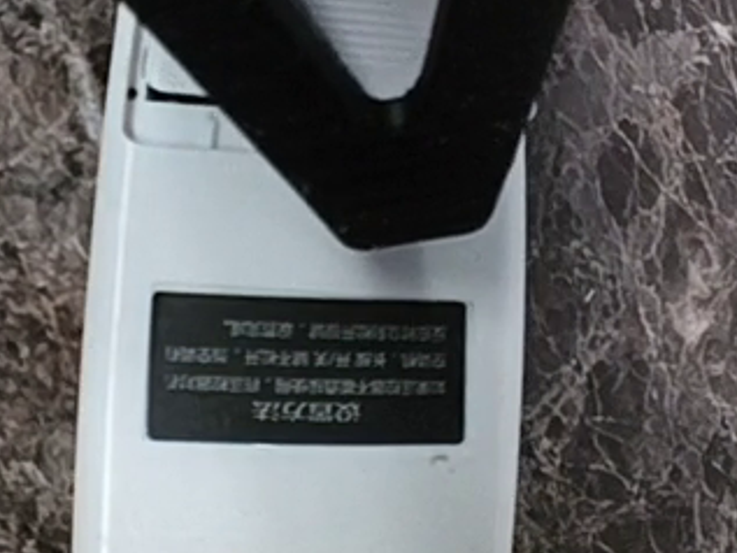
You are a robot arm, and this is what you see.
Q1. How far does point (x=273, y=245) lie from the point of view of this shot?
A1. 9.1 cm.

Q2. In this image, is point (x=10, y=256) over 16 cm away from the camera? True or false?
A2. False.

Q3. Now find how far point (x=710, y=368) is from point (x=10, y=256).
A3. 12.0 cm.

